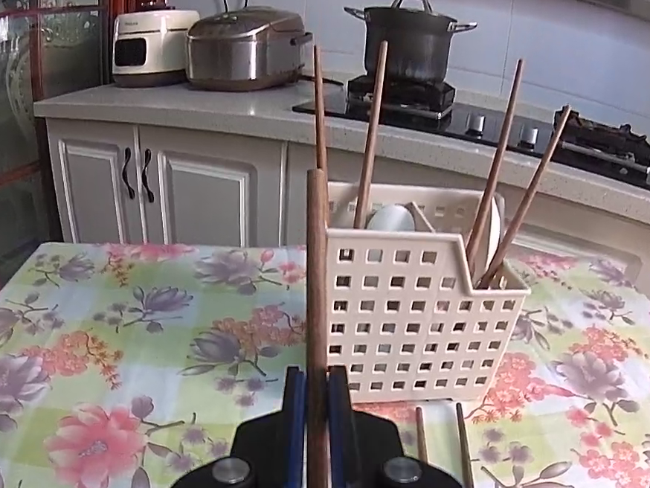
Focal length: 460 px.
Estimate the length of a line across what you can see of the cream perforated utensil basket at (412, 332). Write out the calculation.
True size ≈ 16.0 cm
Edges: (428, 187), (428, 399)
Size in pixels = 399 − 187 = 212 px
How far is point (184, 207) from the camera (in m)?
1.007
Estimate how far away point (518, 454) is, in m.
0.299
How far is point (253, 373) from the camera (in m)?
0.366
